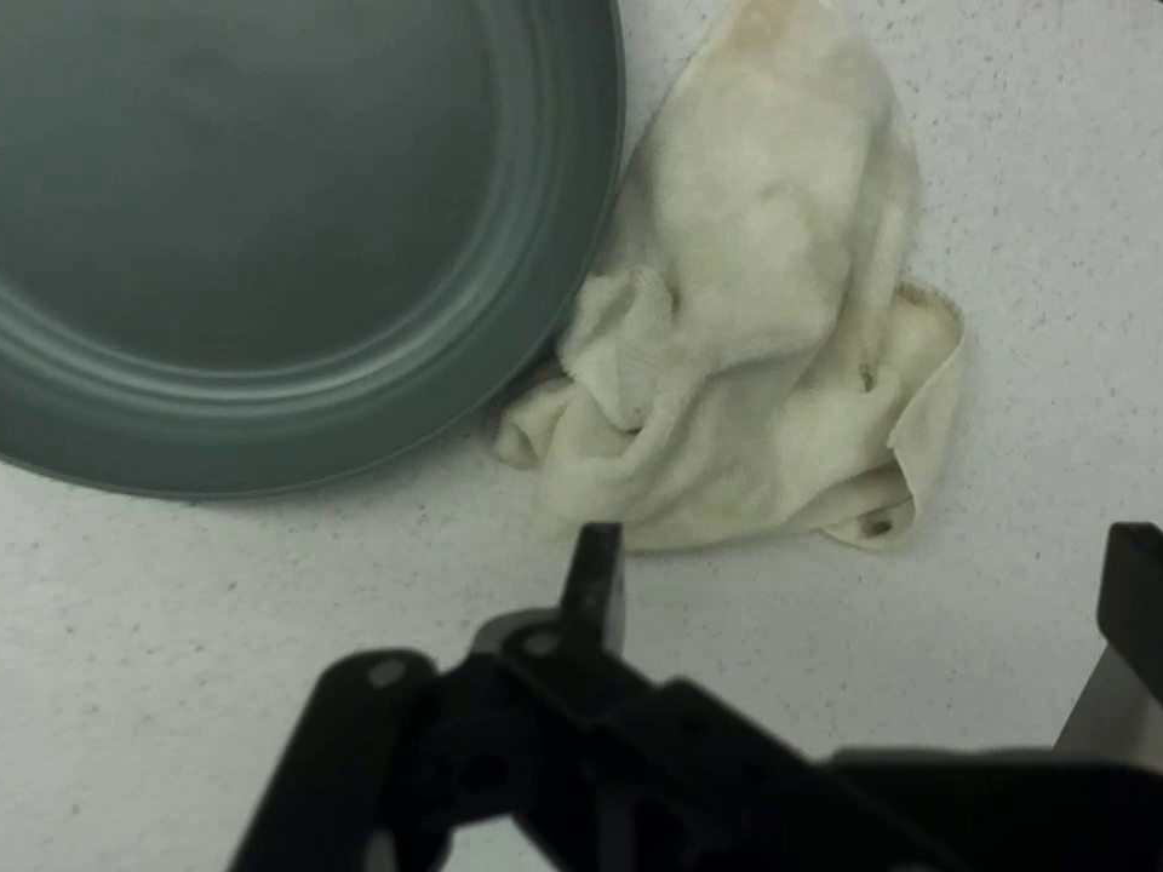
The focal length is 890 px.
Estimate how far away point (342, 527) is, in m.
0.331
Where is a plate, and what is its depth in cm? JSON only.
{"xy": [212, 182], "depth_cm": 28.4}
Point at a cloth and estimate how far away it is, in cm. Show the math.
Location: (756, 327)
Opposite edges: (670, 551), (895, 100)
Size in the image = √((895 - 670)² + (551 - 100)²) = 504 px
Real size ≈ 18.5 cm
Depth = focal length × real size / size in the image = 890 × 18.5 / 504 = 32.7 cm
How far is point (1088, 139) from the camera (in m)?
0.357
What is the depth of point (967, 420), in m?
0.384
